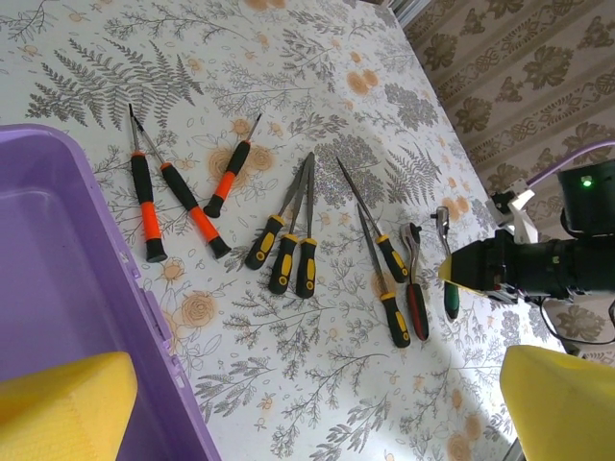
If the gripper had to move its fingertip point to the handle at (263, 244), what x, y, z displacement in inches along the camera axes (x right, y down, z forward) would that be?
(-1.8, -0.9, 10.1)
